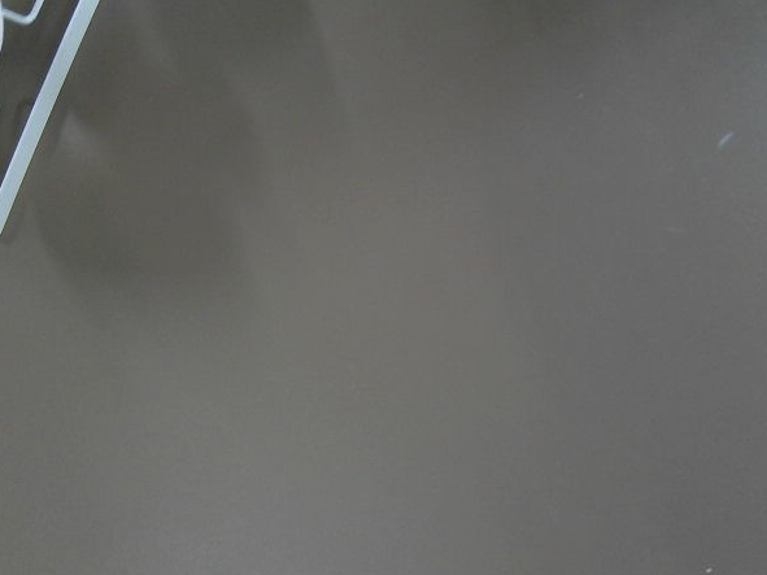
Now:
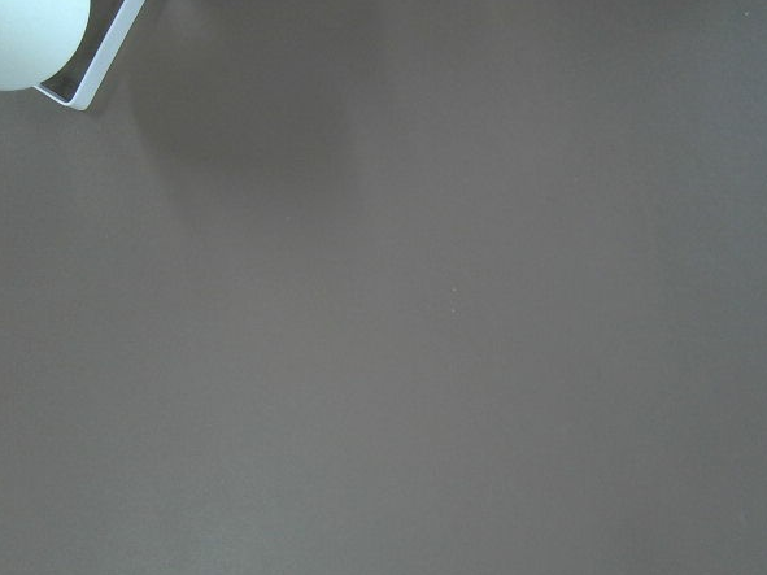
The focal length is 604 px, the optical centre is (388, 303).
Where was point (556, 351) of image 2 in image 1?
[512, 391]
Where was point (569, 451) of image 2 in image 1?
[530, 485]
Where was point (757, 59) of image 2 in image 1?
[686, 107]
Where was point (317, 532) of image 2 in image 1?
[295, 573]
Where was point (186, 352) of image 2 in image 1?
[163, 406]
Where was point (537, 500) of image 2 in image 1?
[504, 534]
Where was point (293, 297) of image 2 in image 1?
[262, 351]
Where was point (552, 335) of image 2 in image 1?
[507, 376]
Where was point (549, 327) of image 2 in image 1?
[505, 369]
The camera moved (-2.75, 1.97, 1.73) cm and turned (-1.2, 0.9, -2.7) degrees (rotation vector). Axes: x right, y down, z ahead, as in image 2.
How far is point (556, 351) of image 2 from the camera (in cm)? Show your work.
Match in image 1: (512, 391)
Lens distortion: small
Without the rotation = (512, 391) rotated by (1.2, -0.9, 2.7) degrees = (498, 383)
Disparity in x = 498 - 556 = -58 px
Pixels from centre = 498 - 388 = 110 px
Depth = (focal length · move right - pixels from centre · move ahead) / disparity = (604 · (-2.75) - 110 · 1.73) / (-58) = (-1661 - 190.3) / (-58) = -1851.3 / (-58) = 31.9 cm
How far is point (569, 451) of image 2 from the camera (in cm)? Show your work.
Match in image 1: (530, 485)
Lens distortion: small
Without the rotation = (530, 485) rotated by (1.2, -0.9, 2.7) degrees = (511, 477)
Disparity in x = 511 - 569 = -58 px
Pixels from centre = 511 - 388 = 123 px
Depth = (focal length · move right - pixels from centre · move ahead) / disparity = (604 · (-2.75) - 123 · 1.73) / (-58) = (-1661 - 212.79) / (-58) = -1873.79 / (-58) = 32.3 cm
